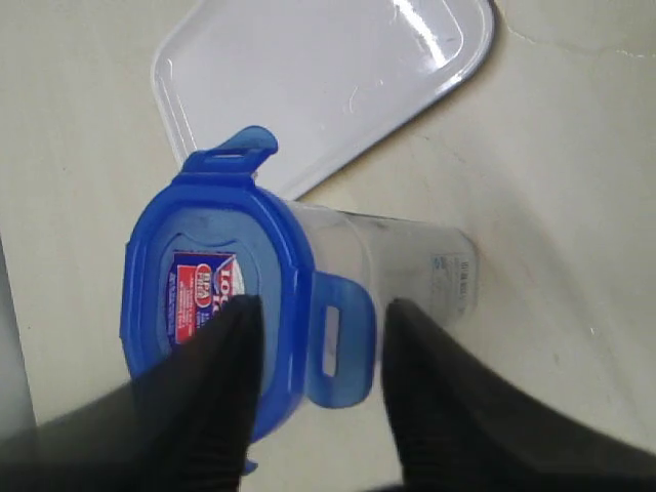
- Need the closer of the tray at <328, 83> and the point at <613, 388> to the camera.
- the point at <613, 388>
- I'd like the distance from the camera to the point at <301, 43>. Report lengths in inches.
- 14.2 inches
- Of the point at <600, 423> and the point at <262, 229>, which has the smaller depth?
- the point at <262, 229>
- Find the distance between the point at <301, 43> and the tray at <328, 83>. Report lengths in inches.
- 1.6 inches
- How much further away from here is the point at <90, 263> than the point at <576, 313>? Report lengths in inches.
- 10.2 inches
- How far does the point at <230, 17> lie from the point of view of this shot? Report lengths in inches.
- 15.9 inches
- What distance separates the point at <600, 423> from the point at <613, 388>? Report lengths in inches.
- 0.7 inches
